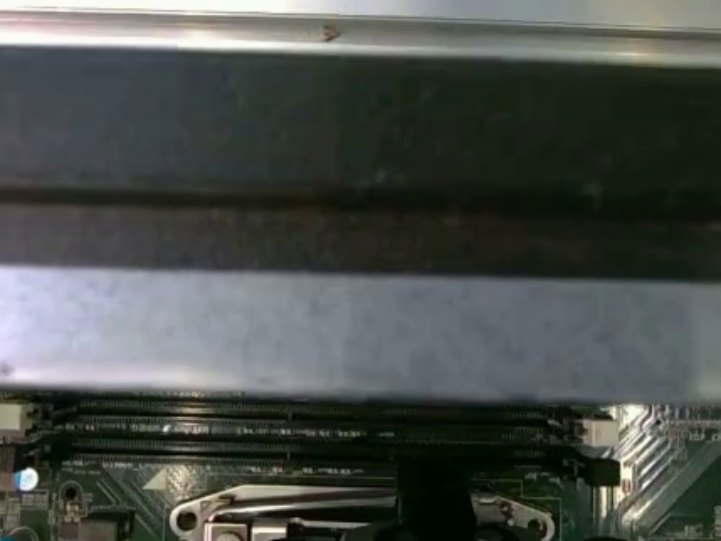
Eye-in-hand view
<question>If I'm looking through this camera, how far away is pixel (694, 452) in centimeters?</question>
<answer>Roughly 18.1 cm</answer>
<question>What's the 3D distance pixel (2, 420) to pixel (177, 439) in centimeters?</question>
<answer>Roughly 4.2 cm</answer>
<question>Pixel (177, 439) — depth in centimeters?</question>
<answer>Roughly 18.4 cm</answer>
<question>Report the depth value at pixel (311, 509). [centimeters]</question>
<answer>Roughly 18.0 cm</answer>
